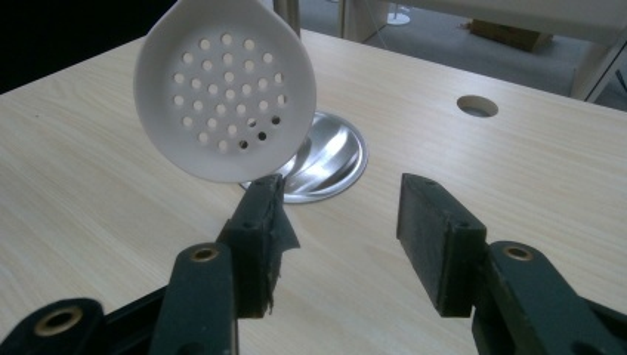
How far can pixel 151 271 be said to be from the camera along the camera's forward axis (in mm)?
250

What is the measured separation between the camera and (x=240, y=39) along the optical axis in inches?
6.39

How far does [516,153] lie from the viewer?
13.48 inches

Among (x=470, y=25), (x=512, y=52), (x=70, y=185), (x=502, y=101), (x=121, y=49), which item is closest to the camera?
(x=70, y=185)

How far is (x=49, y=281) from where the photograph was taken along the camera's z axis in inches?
9.67

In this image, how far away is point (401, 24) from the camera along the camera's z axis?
7.383 feet

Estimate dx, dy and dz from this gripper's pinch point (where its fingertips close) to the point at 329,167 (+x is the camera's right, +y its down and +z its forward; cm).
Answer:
(0.7, -1.6, 20.7)

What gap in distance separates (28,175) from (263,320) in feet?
0.95

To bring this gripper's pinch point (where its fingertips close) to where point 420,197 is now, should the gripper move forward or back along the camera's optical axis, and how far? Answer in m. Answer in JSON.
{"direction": "back", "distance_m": 0.026}

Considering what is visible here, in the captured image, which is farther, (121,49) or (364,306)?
(121,49)

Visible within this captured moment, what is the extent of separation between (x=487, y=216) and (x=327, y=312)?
167mm

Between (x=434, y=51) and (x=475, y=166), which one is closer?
(x=475, y=166)

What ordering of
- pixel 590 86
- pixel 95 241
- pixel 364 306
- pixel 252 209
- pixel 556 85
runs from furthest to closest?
1. pixel 556 85
2. pixel 590 86
3. pixel 95 241
4. pixel 364 306
5. pixel 252 209

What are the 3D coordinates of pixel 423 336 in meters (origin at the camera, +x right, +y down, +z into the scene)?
(0.075, 0.107, 0.215)

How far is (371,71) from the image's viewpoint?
0.46 m

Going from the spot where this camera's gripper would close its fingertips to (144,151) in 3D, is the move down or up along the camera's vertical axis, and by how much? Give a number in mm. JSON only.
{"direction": "up", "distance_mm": 34}

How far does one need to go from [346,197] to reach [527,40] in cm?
226.4

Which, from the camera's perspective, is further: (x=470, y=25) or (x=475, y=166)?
(x=470, y=25)

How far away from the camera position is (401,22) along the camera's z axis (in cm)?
225.9

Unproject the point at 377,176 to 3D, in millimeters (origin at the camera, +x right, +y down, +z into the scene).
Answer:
(64, 0, 318)

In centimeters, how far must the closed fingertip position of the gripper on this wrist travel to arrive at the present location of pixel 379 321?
14.9

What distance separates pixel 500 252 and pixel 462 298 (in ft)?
0.05

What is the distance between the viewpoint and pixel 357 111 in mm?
395

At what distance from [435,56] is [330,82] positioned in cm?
175.0

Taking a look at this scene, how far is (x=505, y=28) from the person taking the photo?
2.00 m

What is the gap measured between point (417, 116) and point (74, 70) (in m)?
0.49

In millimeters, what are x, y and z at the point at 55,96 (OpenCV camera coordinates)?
(-340, -106, 421)
